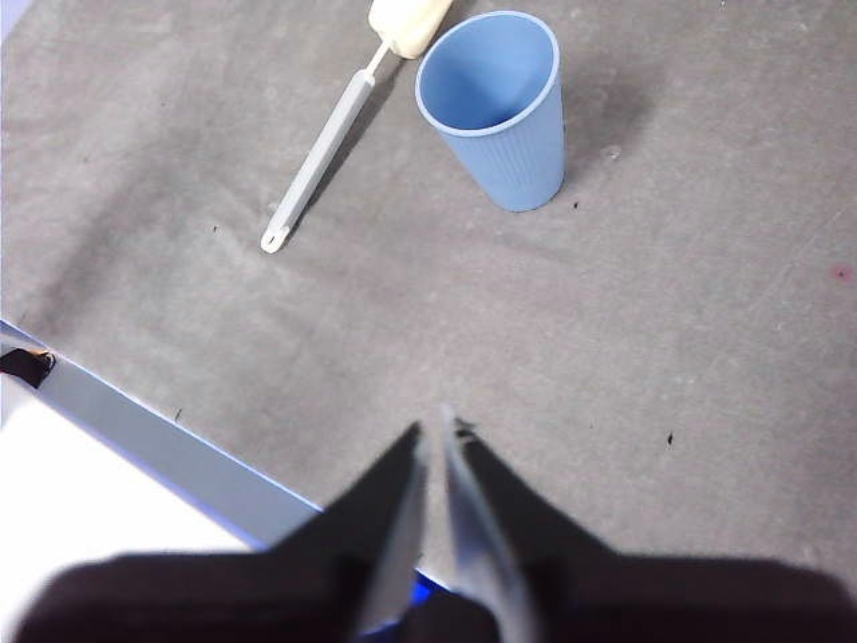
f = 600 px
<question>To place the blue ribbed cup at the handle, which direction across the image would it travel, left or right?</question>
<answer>left</answer>
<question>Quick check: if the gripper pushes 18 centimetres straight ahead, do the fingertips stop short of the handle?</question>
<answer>yep</answer>
